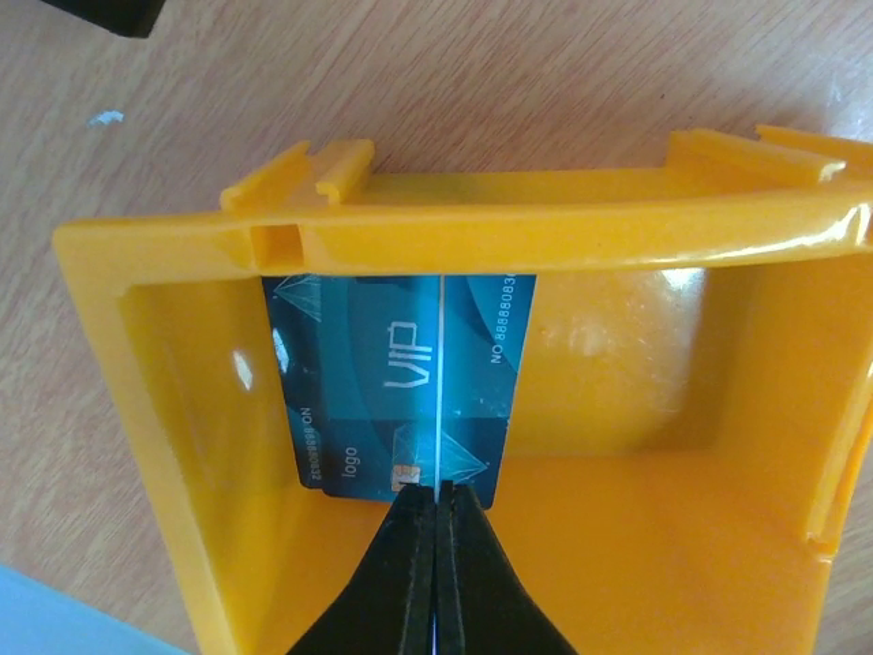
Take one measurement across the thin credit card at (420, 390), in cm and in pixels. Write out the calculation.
True span ≈ 6.4 cm
Edge pixels: (283, 392), (514, 390)
Span in the image = √((514 - 283)² + (392 - 390)²) = 231 px
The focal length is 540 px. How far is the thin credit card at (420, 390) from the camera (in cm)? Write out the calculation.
Depth = focal length · true span / span in the image = 540 · 6.4 / 231 = 15.0 cm
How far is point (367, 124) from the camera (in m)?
0.14
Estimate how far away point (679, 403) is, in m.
0.18
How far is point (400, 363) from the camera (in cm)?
14.3
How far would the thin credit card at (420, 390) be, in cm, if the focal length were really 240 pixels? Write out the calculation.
Depth = focal length · true span / span in the image = 240 · 6.4 / 231 = 6.6 cm
